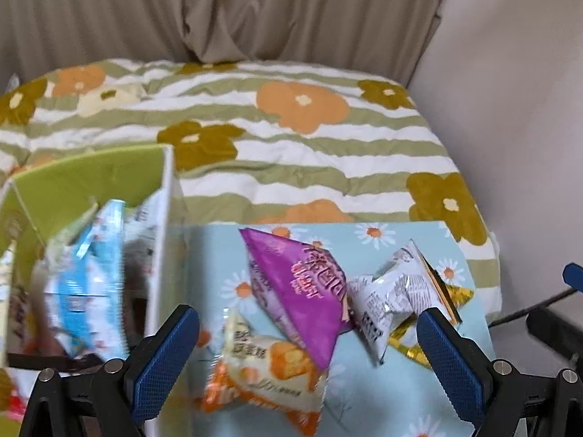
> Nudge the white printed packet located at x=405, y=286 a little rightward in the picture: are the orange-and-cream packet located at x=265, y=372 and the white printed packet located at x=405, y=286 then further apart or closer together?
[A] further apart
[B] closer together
[A]
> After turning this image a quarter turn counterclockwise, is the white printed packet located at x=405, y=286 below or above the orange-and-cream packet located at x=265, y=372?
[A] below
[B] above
[B]
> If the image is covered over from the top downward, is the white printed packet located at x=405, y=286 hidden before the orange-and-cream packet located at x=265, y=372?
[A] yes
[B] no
[A]
